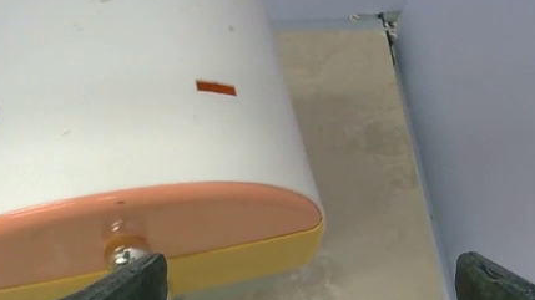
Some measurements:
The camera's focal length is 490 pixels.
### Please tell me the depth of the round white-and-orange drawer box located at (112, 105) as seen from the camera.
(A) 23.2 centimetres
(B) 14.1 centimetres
A

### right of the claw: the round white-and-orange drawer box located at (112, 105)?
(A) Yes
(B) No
B

